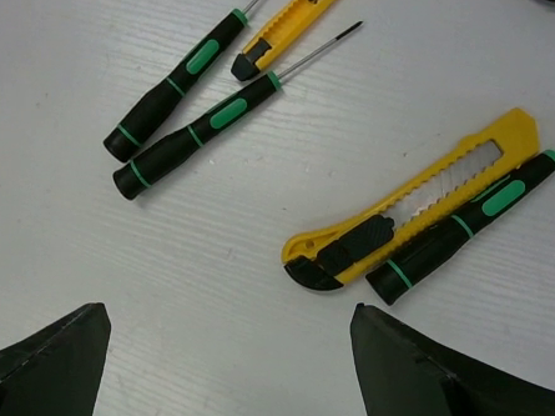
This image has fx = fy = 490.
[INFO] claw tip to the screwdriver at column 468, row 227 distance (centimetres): 13
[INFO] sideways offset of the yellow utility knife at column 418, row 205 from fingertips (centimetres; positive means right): +9
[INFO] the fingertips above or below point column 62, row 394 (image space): above
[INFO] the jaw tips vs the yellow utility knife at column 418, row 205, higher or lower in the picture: lower
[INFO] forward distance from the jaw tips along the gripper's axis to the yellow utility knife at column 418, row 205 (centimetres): 8
